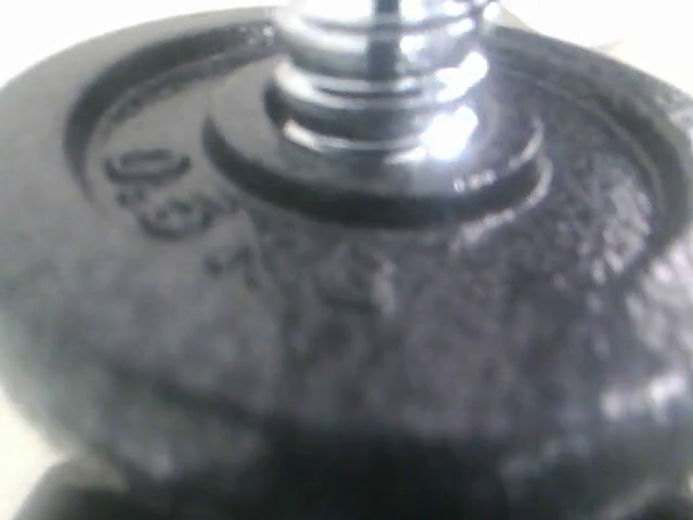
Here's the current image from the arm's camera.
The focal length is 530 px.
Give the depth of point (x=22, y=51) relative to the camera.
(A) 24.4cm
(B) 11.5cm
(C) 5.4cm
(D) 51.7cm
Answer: (A) 24.4cm
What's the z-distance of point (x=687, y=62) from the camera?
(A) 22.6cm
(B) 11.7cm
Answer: (A) 22.6cm
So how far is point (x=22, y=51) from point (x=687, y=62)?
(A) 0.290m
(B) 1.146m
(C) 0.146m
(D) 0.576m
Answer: (A) 0.290m
